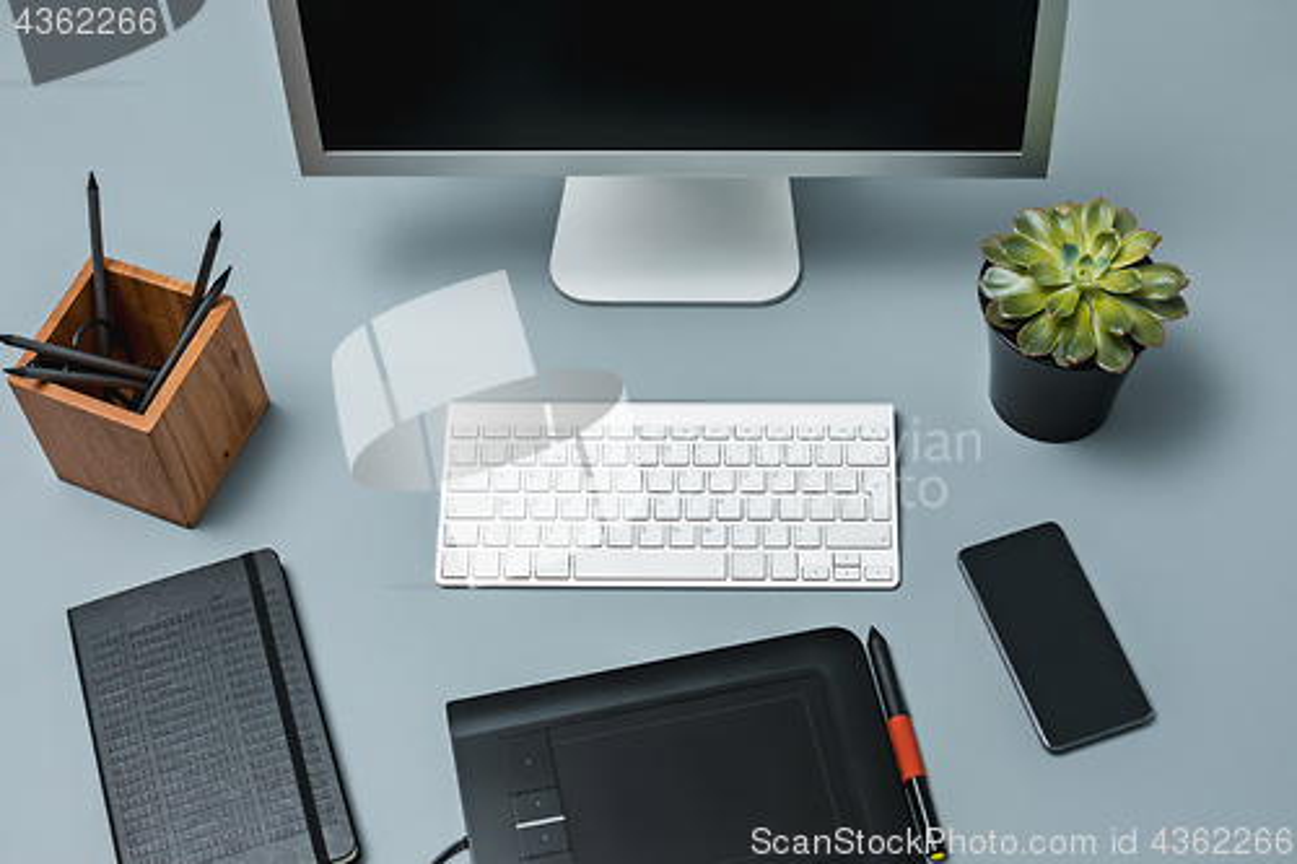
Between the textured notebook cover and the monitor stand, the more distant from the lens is the monitor stand.
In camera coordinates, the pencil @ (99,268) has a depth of 1167 mm.
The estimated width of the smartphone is 64 mm.
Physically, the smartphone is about 132 mm in length.
